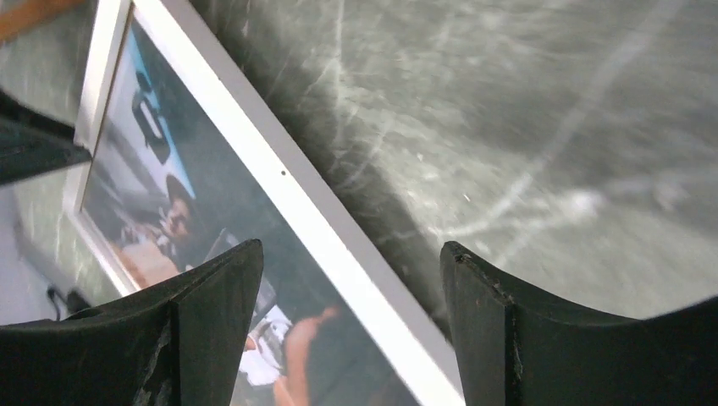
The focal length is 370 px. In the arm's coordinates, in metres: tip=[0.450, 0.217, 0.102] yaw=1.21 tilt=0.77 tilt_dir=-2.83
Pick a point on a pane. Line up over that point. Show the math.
Pane: pixel (175, 203)
Where the gripper would land: (428, 198)
Error right in the picture: about -0.224 m
Error up in the picture: about -0.033 m
Picture right, in the arm's axes = (cos(yaw), sin(yaw)) = (cos(1.21), sin(1.21)) = (0.353, 0.936)
Picture up, in the arm's axes = (-sin(yaw), cos(yaw)) = (-0.936, 0.353)
Move = error right * picture right + error up * picture up = -0.224 * (0.353, 0.936) + (-0.033) * (-0.936, 0.353) = (-0.048, -0.221) m
New position = tip + move = (0.450, 0.217) + (-0.048, -0.221) = (0.402, -0.004) m
Distance to move = sqrt((-0.048)^2 + (-0.221)^2) = 0.226 m
Lined up already (within 0.02 m)? 0.226 >= 0.02, so no
